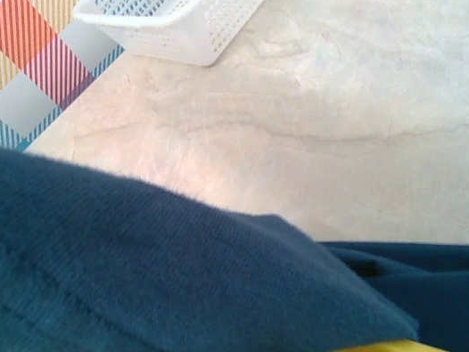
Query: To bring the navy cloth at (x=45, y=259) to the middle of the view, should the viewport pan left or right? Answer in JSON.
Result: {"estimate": "left"}
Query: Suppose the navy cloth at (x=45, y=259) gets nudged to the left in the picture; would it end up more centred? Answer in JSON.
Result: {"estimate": "no"}
